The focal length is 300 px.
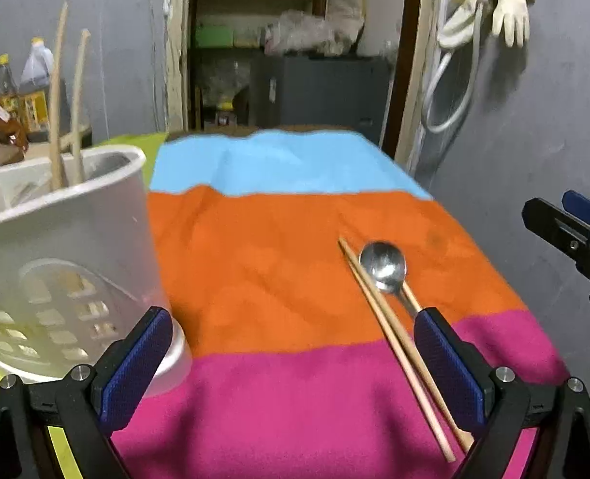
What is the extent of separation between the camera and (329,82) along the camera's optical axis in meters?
1.03

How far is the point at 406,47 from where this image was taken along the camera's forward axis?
75.3cm

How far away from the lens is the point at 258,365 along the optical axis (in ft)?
0.56

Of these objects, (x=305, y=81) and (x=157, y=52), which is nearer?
(x=157, y=52)

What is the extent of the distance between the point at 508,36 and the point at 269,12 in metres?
1.63

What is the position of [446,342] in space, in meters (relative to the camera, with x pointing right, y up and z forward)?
(0.049, -0.034, 0.083)

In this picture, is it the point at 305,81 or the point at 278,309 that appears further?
the point at 305,81

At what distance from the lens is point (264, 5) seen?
147.4cm

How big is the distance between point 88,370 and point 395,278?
223 mm

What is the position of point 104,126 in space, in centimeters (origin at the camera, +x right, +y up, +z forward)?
(-47.4, 27.5, 58.9)

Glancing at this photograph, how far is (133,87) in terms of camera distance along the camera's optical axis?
0.56 meters

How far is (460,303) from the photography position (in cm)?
21.9

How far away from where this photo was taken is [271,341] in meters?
0.19

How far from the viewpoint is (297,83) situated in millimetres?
999

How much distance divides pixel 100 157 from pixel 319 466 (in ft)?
0.63

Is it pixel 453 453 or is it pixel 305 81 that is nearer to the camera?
pixel 453 453

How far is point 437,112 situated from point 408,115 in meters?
0.10

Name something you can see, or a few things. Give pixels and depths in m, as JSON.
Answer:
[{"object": "metal spoon", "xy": [383, 267], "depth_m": 0.240}, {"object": "white utensil holder", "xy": [42, 267], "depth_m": 0.081}, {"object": "open doorway", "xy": [288, 44], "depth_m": 1.024}, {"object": "striped cloth", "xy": [269, 267], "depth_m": 0.242}]
